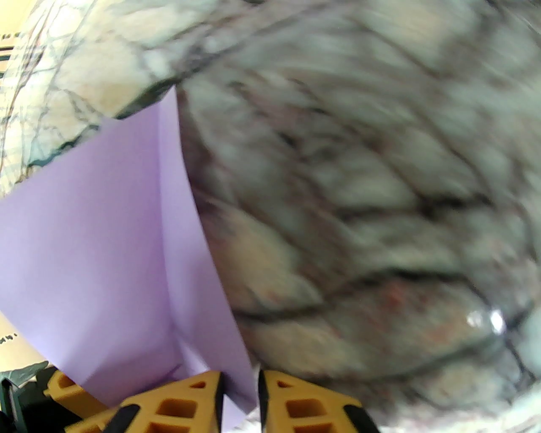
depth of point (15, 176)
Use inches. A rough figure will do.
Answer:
9 in
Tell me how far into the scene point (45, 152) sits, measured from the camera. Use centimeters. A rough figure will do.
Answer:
16 cm
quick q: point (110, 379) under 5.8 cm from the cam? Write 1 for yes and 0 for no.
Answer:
0
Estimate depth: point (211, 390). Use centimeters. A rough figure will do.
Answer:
7 cm
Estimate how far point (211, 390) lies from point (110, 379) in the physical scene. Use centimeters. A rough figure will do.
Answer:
5 cm
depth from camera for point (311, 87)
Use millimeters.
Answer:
60 mm
